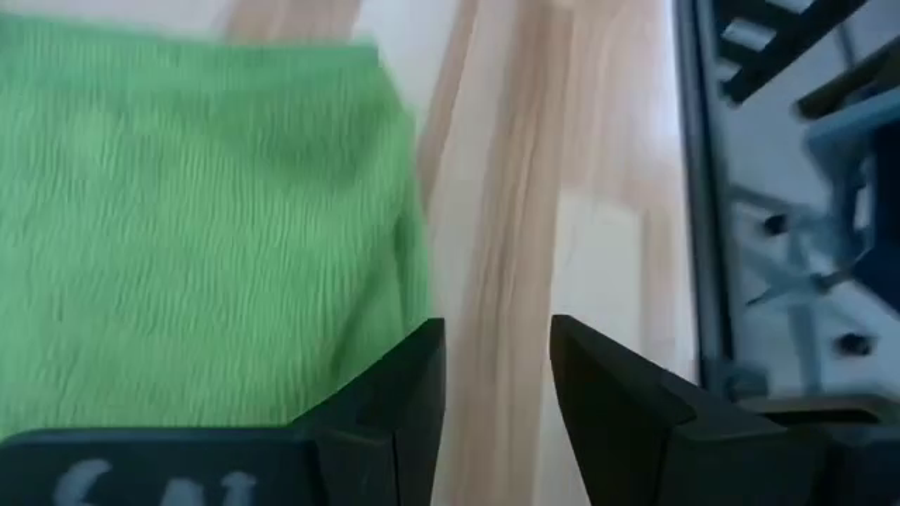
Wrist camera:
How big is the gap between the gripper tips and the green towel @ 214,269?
0.069 m
